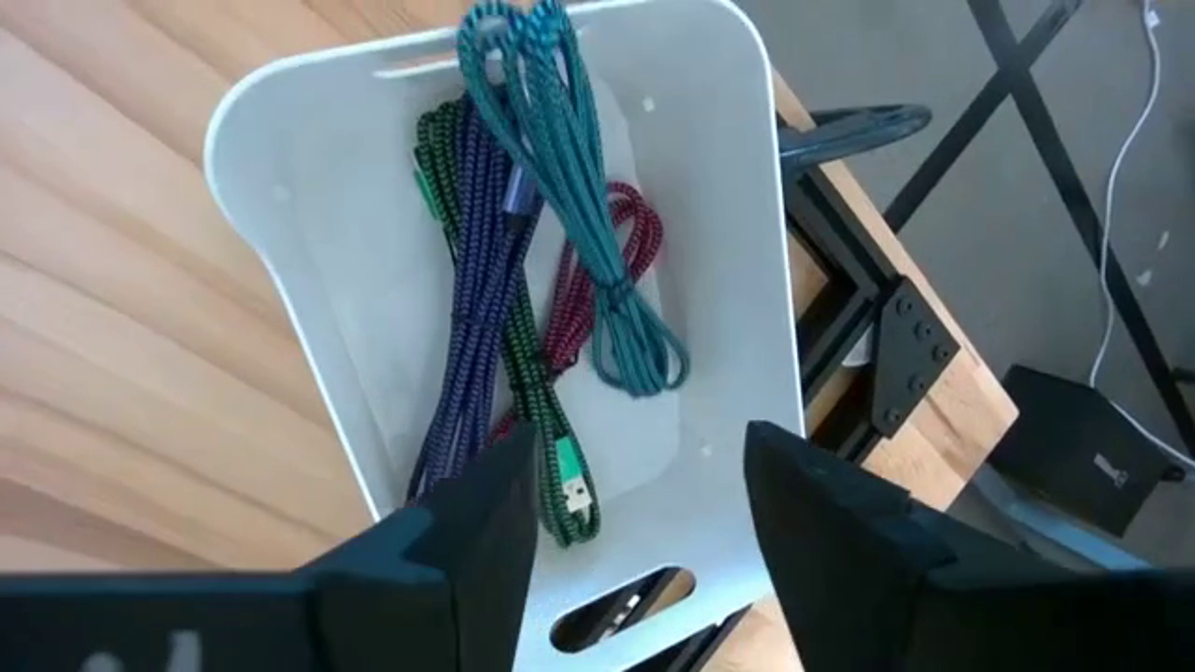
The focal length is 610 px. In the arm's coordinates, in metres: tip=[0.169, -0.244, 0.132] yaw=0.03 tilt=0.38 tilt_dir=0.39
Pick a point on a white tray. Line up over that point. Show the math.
White tray: at (736, 223)
Spot straight below the gripper: (511, 323)
Gap right in the image ≈ 0.070 m
Gap up in the image ≈ 0.035 m
Image right, in the arm's axes = (cos(yaw), sin(yaw)) = (cos(0.03), sin(0.03)) = (1.000, 0.030)
Image up, in the arm's axes = (-sin(yaw), cos(yaw)) = (-0.030, 1.000)
Move = gap right × image right + gap up × image up = 0.070 × (1.000, 0.030) + 0.035 × (-0.030, 1.000) = (0.069, 0.037) m
Goal = tip + move = (0.169, -0.244) + (0.069, 0.037) = (0.238, -0.207) m
Length of the move = √(0.069² + 0.037²) = 0.078 m
Already lined up (within 0.02 m)? 0.078 ≥ 0.02, so no
